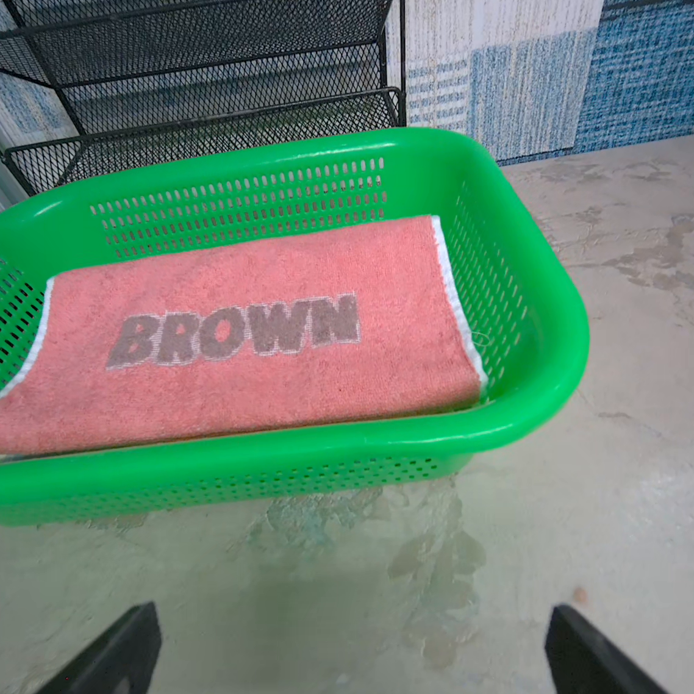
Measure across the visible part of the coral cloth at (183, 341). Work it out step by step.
Real size ≈ 25.6 cm
Opposite edges: (26, 359), (462, 310)
Apparent size = √((462 - 26)² + (359 - 310)²) = 439 px
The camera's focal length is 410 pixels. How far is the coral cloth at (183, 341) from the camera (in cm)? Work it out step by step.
Distance = focal length × real size / apparent size = 410 × 25.6 / 439 = 23.9 cm
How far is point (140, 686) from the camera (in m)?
0.08
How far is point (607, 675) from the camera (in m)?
0.07
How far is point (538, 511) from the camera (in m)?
0.22
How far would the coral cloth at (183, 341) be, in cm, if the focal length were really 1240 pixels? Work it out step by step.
Distance = focal length × real size / apparent size = 1240 × 25.6 / 439 = 72.3 cm
